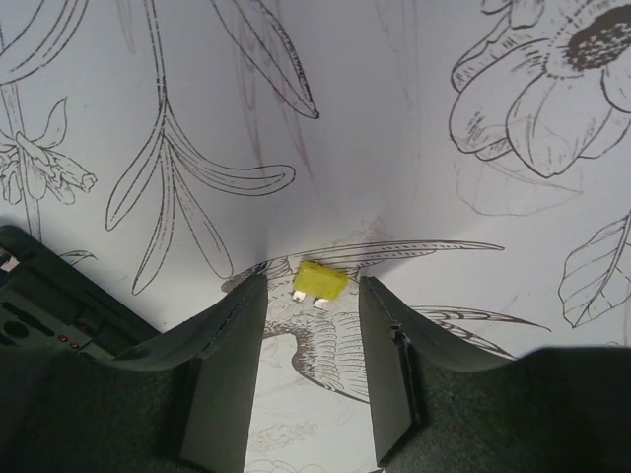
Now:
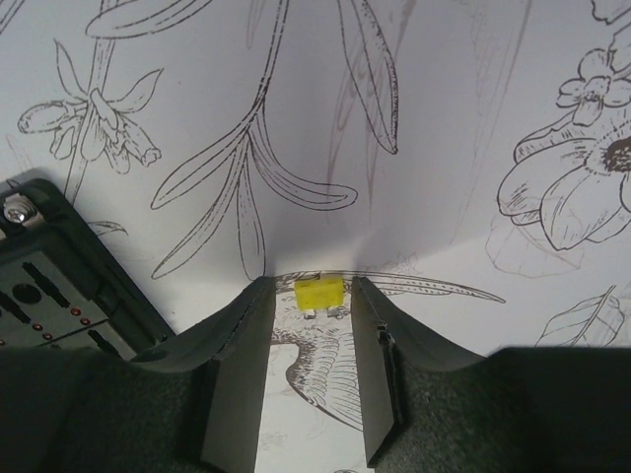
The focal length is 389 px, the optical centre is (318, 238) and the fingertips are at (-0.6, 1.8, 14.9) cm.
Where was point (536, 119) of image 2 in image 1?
[464, 37]
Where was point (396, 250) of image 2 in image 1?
[359, 218]
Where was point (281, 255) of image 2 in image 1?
[243, 248]
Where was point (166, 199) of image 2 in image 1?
[116, 218]
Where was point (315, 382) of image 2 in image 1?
[324, 368]
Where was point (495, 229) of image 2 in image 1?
[461, 171]
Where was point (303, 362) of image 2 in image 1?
[304, 349]
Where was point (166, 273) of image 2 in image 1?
[143, 287]
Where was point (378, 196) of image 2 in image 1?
[317, 167]
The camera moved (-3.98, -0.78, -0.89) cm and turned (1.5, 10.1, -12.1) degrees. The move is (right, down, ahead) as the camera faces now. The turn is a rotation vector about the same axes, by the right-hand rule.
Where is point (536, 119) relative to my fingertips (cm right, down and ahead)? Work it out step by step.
Same point in image 1: (464, 37)
Lens distortion: small
With the camera's turn undone = (464, 37) rotated by (-1.5, -10.1, 12.1) degrees = (424, 86)
Disparity in x = 424 − 536 = -112 px
Pixels from centre = 424 − 318 = 106 px
Depth = (focal length × move right − pixels from centre × move ahead) / disparity = (389 × (-3.98) − 106 × (-0.89)) / (-112) = (-1548.22 − (-94.34)) / (-112) = -1453.88 / (-112) = 13.0 cm
Right of the camera = (x − centre x) × depth / focal length = (536 − 318) × 13.0 / 389 = 7.3 cm
Down from the camera = (y − centre y) × depth / focal length = (119 − 238) × 13.0 / 389 = -4.0 cm
From the fingertips = (right, down, depth) − fingertips = (7.3, -4.0, 13.0) − (-0.6, 1.8, 14.9) = (7.9, -5.8, -1.9) cm
Would the fingertips close on that exact spot? no
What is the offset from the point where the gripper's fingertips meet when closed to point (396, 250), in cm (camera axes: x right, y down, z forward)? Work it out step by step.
Same point in image 1: (359, 218)
Lens distortion: small
With the camera's turn undone = (359, 218) rotated by (-1.5, -10.1, 12.1) degrees = (293, 230)
Disparity in x = 293 − 396 = -103 px
Pixels from centre = 293 − 318 = -25 px
Depth = (focal length × move right − pixels from centre × move ahead) / disparity = (389 × (-3.98) − (-25) × (-0.89)) / (-103) = (-1548.22 − 22.25) / (-103) = -1570.47 / (-103) = 15.2 cm
Right of the camera = (x − centre x) × depth / focal length = (396 − 318) × 15.2 / 389 = 3.0 cm
Down from the camera = (y − centre y) × depth / focal length = (250 − 238) × 15.2 / 389 = 0.5 cm
From the fingertips = (right, down, depth) − fingertips = (3.0, 0.5, 15.2) − (-0.6, 1.8, 14.9) = (3.6, -1.3, 0.3) cm
Would the fingertips close on that exact spot? maybe
